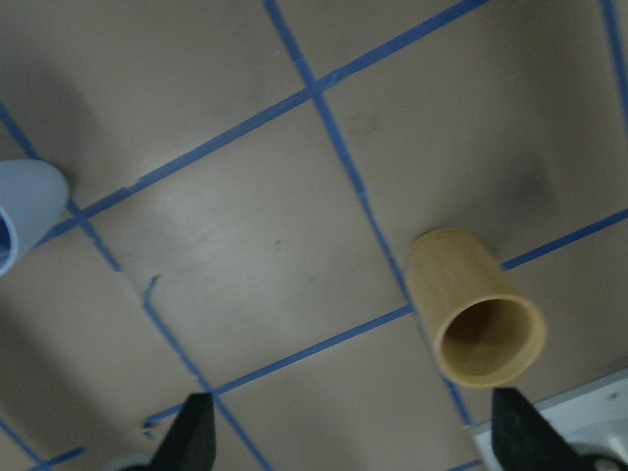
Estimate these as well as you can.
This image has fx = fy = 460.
From the tips of the fingers, how far forward along the approach axis is the blue cup at column 33, row 188? Measure in cm. Answer in a sentence.
Ignoring sideways offset, the blue cup at column 33, row 188 is ahead of the fingertips along the gripper's axis by 20.9 cm.
Please report the up or down distance, in the wrist camera image, between the gripper's pointing line and the blue cup at column 33, row 188. Measure in cm. Answer in a sentence.
In the wrist view, the vertical jog that puts the tool tip in line with the blue cup at column 33, row 188 is 7.2 cm up.
Should the hand be moved left or right to match up with the blue cup at column 33, row 188? Answer in a sentence.
In this image, the blue cup at column 33, row 188 sits on the gripper's left.
